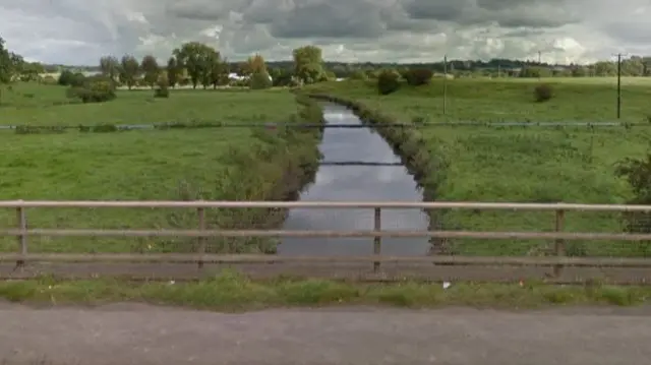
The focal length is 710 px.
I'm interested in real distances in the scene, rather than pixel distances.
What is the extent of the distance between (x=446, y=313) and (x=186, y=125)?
142ft

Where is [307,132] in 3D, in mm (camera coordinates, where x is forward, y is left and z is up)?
(48438, 1217, 3407)

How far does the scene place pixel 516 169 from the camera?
29.1 m

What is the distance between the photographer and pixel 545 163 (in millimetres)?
31000

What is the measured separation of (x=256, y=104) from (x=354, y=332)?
67179 mm

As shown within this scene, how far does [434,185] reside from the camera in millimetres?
27125

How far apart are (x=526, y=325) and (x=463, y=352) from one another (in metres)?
1.08

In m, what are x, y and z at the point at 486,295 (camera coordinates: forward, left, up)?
(8.09, -1.84, -1.29)

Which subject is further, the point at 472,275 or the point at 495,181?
the point at 495,181

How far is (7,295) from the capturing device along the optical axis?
8180 millimetres

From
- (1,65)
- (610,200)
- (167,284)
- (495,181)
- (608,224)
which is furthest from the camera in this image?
(1,65)

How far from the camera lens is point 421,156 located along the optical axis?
113ft

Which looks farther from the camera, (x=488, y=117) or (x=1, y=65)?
(x=488, y=117)

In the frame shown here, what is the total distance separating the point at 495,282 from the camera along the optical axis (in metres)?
8.75

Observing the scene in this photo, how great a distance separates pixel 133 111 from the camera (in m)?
64.4

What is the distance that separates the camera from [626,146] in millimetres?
37438

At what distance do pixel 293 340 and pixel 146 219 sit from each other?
10.8m

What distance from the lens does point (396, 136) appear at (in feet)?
156

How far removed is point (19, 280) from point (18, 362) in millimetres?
2639

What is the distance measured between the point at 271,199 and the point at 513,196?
8190mm

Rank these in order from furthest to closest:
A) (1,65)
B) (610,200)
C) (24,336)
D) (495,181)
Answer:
(1,65) > (495,181) > (610,200) > (24,336)

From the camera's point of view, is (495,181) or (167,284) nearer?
(167,284)

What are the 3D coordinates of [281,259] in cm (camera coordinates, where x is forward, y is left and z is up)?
(907, 57, -99)
